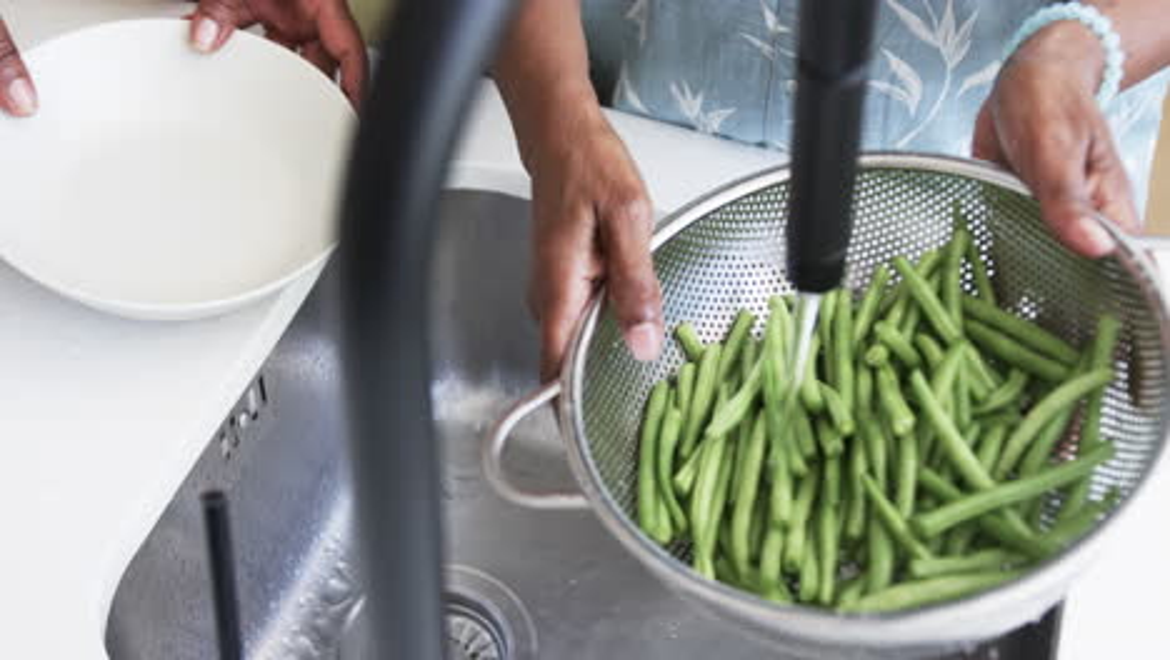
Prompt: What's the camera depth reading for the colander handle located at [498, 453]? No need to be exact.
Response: ~0.93 meters

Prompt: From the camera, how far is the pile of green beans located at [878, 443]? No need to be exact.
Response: ~1.01 meters

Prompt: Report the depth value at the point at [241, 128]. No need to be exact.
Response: ~1.26 meters

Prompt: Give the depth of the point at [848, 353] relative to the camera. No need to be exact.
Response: ~1.05 meters

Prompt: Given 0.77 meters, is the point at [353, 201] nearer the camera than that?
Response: yes

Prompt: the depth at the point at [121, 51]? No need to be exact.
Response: ~1.26 meters

